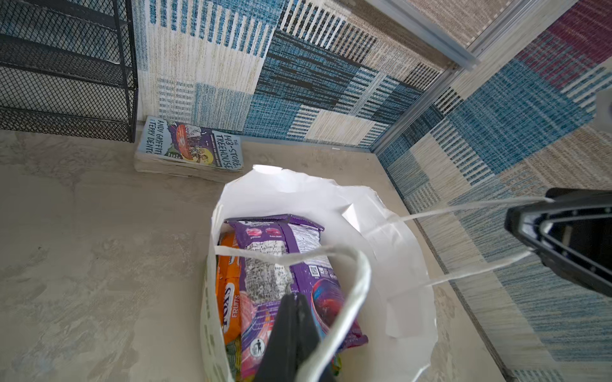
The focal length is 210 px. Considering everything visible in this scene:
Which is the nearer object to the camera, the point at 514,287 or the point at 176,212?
the point at 176,212

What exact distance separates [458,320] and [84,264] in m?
0.82

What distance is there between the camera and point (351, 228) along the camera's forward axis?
10.38 inches

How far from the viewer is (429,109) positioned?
72.6cm

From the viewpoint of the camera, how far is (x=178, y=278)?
1.117ft

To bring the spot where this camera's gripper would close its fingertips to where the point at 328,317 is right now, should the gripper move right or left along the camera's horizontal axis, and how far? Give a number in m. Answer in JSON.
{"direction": "right", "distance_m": 0.035}

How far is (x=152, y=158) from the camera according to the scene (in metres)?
0.39

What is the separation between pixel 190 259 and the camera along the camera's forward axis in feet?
1.19

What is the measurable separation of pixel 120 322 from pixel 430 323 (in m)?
0.37

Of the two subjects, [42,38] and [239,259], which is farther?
[42,38]

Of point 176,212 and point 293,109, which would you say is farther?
point 293,109

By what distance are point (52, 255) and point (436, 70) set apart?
951mm

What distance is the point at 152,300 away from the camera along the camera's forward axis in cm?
31.2

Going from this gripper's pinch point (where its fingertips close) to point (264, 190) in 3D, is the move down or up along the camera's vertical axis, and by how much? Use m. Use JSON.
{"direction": "up", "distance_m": 0.046}

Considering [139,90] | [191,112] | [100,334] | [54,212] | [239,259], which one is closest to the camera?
[239,259]

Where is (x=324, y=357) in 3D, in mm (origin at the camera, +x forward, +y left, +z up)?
(62, -9, -47)

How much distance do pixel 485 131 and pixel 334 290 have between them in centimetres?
66.4

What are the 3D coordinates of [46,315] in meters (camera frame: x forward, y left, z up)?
(0.261, 0.303, -0.151)

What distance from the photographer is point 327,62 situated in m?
0.52

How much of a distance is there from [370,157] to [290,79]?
0.46 metres

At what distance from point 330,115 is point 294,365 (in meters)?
0.66

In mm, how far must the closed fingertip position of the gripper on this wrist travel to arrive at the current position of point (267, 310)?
110

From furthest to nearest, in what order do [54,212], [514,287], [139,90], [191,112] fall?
[514,287], [191,112], [139,90], [54,212]

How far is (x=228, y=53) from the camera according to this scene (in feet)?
1.42

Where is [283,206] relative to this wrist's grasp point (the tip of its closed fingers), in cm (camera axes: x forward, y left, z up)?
(15.9, 1.1, 2.8)

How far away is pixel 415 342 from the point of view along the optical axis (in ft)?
0.64

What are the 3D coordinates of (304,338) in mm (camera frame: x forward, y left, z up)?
(69, -3, -47)
